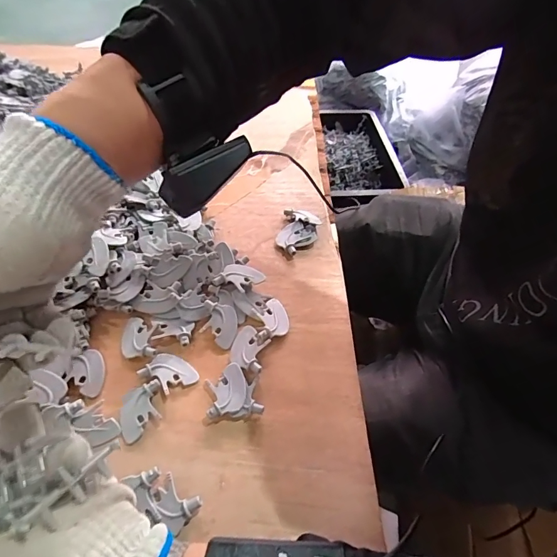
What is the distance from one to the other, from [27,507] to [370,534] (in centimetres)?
22.0

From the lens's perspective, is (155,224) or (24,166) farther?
(155,224)

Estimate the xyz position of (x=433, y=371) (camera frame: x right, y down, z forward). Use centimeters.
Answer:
(17.6, 10.5, 43.8)

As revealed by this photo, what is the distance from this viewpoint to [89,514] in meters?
0.218

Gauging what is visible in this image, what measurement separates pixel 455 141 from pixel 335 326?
1066 millimetres

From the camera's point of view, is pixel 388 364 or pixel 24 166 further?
pixel 388 364

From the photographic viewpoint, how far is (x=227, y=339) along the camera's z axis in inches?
14.24

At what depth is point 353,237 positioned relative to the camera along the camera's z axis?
53.3 centimetres

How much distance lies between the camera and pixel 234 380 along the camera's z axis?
33.4 cm

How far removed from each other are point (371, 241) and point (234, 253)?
0.694 feet

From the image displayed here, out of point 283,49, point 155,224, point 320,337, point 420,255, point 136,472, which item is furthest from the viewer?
point 420,255

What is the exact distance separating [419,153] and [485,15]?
1.146 meters

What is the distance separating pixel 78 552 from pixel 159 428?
114 millimetres

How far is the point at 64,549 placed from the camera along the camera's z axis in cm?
19.8

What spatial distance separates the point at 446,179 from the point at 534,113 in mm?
1118

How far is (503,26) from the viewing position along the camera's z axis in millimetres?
245

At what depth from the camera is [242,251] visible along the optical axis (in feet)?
1.418

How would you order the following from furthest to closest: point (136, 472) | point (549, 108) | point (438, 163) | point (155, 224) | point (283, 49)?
point (438, 163)
point (155, 224)
point (136, 472)
point (283, 49)
point (549, 108)

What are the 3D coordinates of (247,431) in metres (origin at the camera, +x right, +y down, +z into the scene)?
(-0.025, 0.124, 0.315)

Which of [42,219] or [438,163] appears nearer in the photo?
[42,219]

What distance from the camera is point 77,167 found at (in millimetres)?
208

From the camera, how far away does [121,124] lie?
0.734 feet

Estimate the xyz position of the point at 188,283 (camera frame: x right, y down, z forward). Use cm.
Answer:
(-9.0, 0.5, 38.9)
